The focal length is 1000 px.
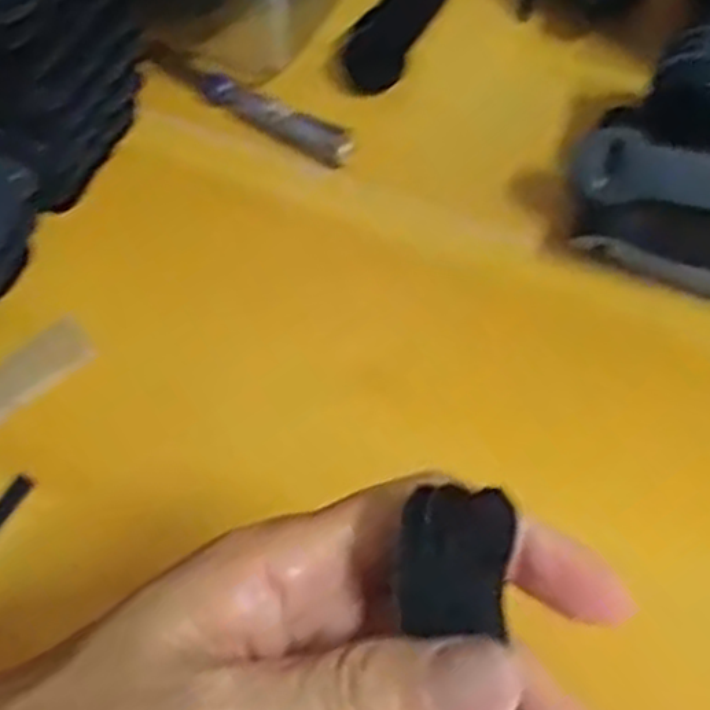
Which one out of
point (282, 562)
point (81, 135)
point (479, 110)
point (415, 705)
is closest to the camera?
point (415, 705)

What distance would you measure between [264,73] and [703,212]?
0.196 metres

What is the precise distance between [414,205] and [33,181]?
0.510 feet

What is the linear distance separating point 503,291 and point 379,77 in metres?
0.122

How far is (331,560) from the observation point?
8.13 inches

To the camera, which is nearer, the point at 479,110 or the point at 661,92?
the point at 661,92

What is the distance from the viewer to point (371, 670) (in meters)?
0.183

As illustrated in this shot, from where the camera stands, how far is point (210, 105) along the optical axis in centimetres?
46.4

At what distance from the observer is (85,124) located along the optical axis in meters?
0.406

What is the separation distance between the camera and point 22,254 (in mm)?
390

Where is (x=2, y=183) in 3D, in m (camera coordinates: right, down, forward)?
(-0.139, -0.068, 0.389)

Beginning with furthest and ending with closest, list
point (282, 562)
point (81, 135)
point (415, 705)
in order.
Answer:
point (81, 135) > point (282, 562) > point (415, 705)

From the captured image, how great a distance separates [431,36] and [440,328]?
15.1 centimetres

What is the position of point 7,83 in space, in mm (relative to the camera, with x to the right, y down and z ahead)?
(-138, -108, 394)

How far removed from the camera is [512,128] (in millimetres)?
444

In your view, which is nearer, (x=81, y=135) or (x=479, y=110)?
(x=81, y=135)

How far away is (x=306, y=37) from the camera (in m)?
0.463

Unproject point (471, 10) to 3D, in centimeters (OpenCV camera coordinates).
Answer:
(5.5, -16.3, 48.7)

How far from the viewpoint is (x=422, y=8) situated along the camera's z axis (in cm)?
48.4

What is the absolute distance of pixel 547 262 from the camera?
0.407m

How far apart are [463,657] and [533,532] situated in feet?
0.127

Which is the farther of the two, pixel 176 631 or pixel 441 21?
pixel 441 21

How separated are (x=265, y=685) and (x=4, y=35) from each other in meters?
0.278
